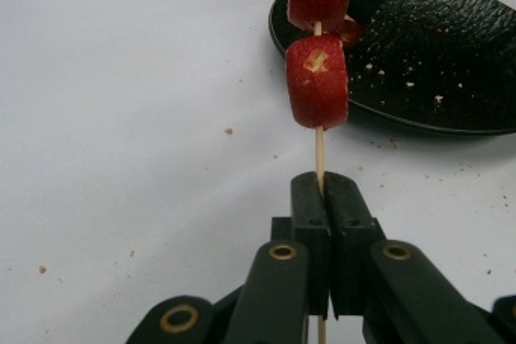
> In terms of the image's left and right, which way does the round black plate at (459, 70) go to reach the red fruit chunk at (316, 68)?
Left
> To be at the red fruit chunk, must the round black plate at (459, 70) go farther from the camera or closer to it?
Closer
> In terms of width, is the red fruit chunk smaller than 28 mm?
Yes
